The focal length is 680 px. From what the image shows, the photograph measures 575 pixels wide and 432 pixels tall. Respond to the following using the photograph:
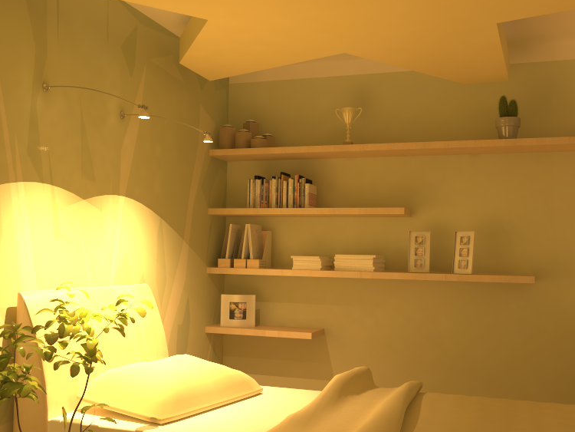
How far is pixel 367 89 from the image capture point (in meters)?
4.62

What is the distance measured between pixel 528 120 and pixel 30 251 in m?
3.03

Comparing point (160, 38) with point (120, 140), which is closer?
point (120, 140)

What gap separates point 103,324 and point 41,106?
1.04 meters

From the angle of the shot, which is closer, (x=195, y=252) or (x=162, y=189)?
(x=162, y=189)

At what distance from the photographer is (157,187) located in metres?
3.98

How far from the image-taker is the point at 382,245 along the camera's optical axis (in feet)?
14.8

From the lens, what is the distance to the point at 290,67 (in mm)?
4807

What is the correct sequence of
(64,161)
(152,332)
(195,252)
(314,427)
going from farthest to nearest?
(195,252) > (152,332) > (64,161) > (314,427)

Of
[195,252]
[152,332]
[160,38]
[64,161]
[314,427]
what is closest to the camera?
[314,427]

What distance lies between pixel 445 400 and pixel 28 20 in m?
2.48

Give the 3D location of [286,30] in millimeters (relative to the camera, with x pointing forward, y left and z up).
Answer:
(3322, 6, 896)

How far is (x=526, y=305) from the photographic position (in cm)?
420

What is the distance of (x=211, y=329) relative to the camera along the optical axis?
4.55 meters

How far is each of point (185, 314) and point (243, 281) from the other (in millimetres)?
636

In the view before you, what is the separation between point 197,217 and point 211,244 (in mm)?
278

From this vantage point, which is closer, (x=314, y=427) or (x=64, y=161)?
(x=314, y=427)

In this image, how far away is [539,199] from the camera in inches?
166

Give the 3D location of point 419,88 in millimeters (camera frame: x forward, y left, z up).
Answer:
(4502, -867, 833)

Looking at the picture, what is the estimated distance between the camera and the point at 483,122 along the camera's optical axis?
14.3 feet

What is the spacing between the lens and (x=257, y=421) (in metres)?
2.75

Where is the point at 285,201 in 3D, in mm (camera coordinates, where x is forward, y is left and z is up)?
(4499, 13, 95)

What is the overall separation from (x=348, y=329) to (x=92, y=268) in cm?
189
